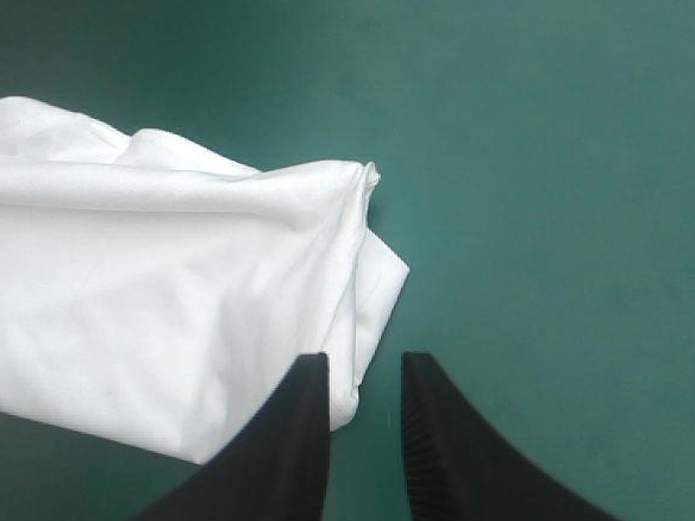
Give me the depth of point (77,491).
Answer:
12.8 inches
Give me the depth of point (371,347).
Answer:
12.6 inches
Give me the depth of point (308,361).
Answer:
4.5 inches
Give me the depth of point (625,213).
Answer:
13.6 inches
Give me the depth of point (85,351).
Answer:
13.4 inches
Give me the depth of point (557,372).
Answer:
12.8 inches
